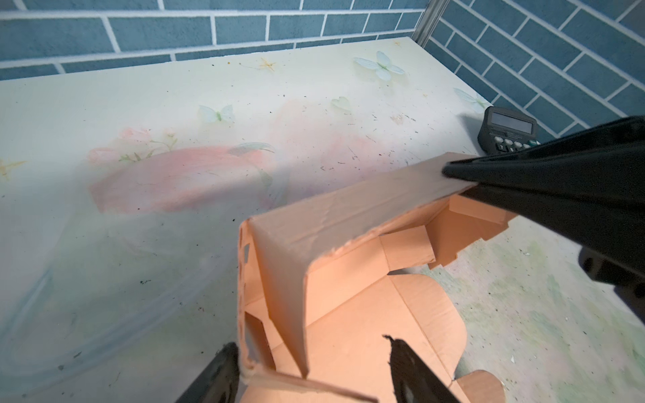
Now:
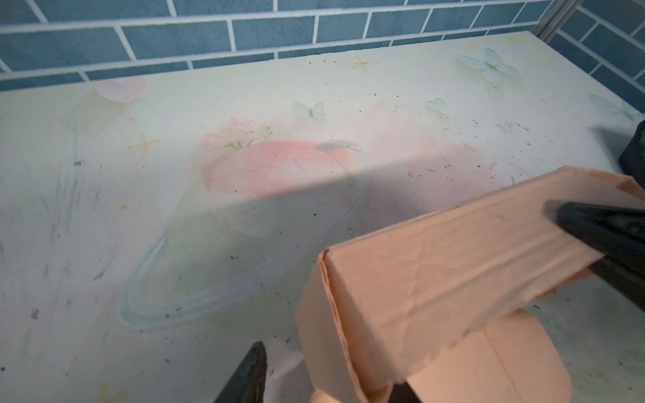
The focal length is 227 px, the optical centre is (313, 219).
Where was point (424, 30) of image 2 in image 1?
[323, 34]
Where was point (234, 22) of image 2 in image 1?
[111, 20]
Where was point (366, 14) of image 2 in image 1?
[264, 17]
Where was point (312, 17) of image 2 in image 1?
[207, 18]
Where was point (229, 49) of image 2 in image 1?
[111, 50]
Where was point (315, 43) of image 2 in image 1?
[216, 45]
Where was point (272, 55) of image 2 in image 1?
[168, 57]
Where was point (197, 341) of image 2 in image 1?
[106, 383]
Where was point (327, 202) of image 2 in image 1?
[245, 205]
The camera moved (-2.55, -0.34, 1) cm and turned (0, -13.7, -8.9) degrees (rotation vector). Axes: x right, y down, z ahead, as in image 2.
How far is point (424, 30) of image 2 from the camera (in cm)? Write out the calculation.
Same point in image 1: (323, 34)
Lens distortion: small, but non-square pixels can throw off triangulation
Depth ≈ 42.5 cm
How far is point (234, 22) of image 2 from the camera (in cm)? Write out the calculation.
Same point in image 1: (111, 20)
Lens distortion: small, but non-square pixels can throw off triangulation
Depth ≈ 30.4 cm
